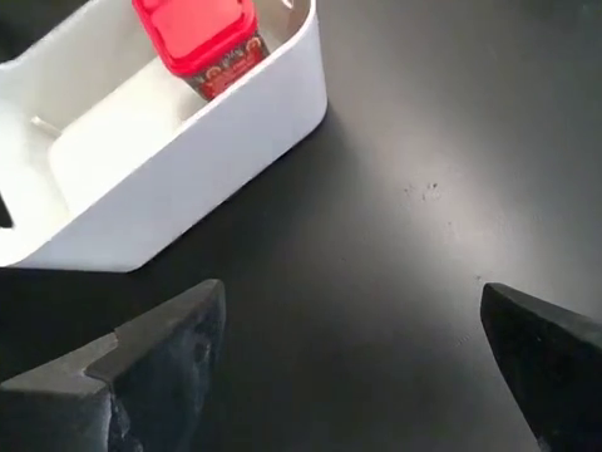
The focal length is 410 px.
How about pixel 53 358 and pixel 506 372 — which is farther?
pixel 53 358

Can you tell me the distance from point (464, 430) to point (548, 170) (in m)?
0.140

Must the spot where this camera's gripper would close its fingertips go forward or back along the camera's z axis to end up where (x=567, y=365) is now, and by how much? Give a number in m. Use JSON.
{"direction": "back", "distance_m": 0.036}

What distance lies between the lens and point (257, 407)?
8.53 inches

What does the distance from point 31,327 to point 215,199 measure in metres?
0.148

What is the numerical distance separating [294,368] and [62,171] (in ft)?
0.686

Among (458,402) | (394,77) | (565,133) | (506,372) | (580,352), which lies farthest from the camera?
(394,77)

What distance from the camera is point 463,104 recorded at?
0.760ft

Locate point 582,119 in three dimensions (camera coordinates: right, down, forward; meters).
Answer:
(0.152, -0.057, 0.213)

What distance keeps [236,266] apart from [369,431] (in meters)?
0.114

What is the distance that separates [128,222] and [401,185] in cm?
14.6

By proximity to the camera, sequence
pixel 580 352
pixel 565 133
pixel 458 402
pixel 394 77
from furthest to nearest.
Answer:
pixel 394 77
pixel 565 133
pixel 458 402
pixel 580 352

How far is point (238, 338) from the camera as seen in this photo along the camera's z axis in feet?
0.751

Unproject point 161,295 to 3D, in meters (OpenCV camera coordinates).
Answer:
(-0.084, 0.042, 0.248)

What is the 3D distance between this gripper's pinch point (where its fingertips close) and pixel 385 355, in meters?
0.113

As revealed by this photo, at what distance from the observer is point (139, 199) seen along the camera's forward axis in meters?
0.194

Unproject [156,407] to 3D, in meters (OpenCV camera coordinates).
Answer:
(-0.027, 0.033, 0.075)

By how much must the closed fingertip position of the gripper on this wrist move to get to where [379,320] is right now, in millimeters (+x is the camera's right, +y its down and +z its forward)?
(26, 30, 104)

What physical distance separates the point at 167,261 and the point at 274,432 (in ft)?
0.383

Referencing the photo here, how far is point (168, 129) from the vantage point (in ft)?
0.900

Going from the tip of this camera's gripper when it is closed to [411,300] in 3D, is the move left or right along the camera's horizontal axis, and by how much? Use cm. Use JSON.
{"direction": "right", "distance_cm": 4.3}

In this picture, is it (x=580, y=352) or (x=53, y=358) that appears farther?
(x=53, y=358)

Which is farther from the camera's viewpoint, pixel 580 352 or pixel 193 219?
pixel 193 219

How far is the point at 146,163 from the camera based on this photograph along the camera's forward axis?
0.176m

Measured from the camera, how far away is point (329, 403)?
208 millimetres

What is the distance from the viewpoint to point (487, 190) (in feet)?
0.708

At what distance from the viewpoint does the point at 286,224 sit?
0.240 meters
